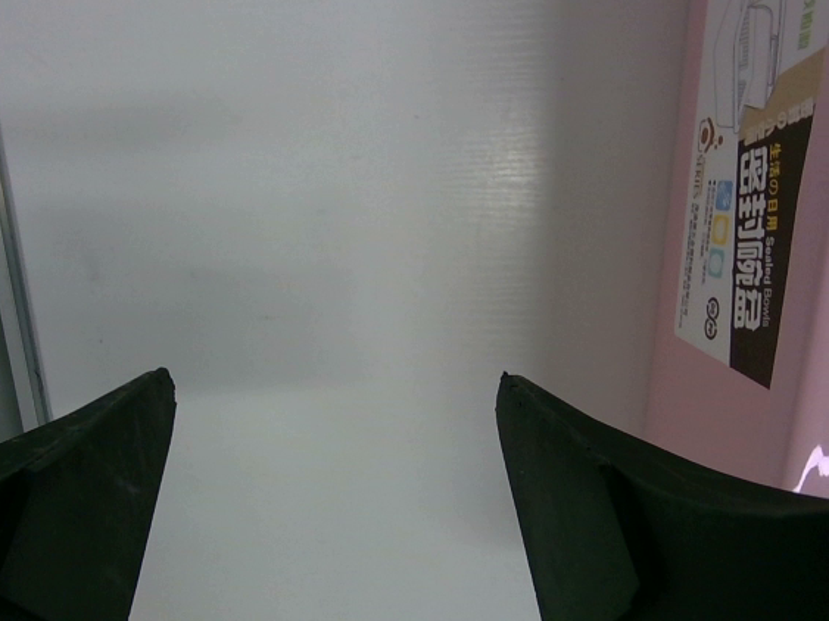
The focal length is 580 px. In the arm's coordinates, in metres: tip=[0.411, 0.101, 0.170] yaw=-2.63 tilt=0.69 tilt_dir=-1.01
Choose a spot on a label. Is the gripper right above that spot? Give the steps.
Label: pixel (767, 13)
Spot straight below the gripper: (362, 297)
Offset right in the picture ≈ 0.146 m
Offset up in the picture ≈ 0.111 m
Picture right, in the arm's axes = (cos(yaw), sin(yaw)) = (cos(-2.63), sin(-2.63)) = (-0.872, -0.490)
Picture up, in the arm's axes = (-sin(yaw), cos(yaw)) = (0.490, -0.872)
Move = offset right × picture right + offset up × picture up = 0.146 × (-0.872, -0.490) + 0.111 × (0.490, -0.872) = (-0.073, -0.168) m
Target = tip + move = (0.411, 0.101) + (-0.073, -0.168) = (0.338, -0.067) m
Distance to move = √((-0.073)² + (-0.168)²) = 0.183 m
Lined up (within 0.02 m)? 0.183 ≥ 0.02, so no
